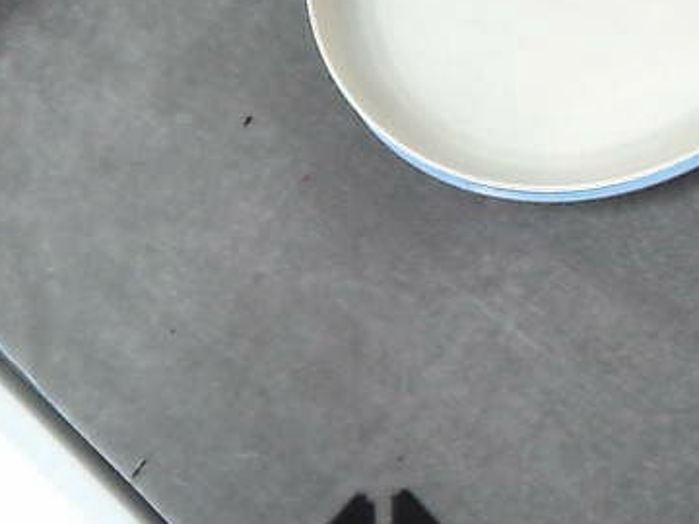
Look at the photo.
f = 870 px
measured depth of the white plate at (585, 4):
34.3 cm
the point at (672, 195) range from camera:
31.5 cm
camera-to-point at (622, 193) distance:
30.9 cm
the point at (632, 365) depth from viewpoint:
30.2 cm
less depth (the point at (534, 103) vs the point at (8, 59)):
the point at (534, 103)
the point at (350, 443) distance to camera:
33.1 cm
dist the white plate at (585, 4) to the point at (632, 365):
14.2 cm
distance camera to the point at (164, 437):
36.0 cm
